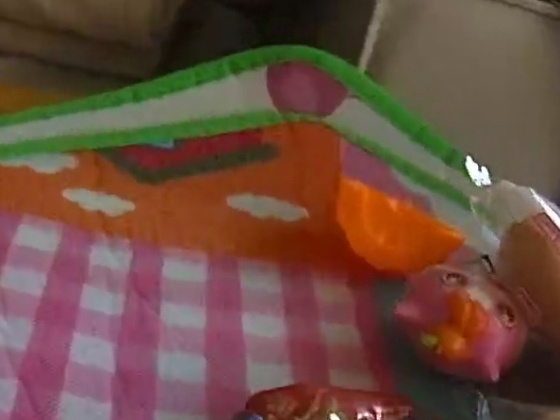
[request] Tell me: right or left, which way does the pink pig toy have to move to be centred across the width of the photo? Answer in JSON.
[reply] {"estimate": "left"}
[request] Does the pink pig toy have a width below 4 inches? Answer in JSON.
[reply] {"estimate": true}
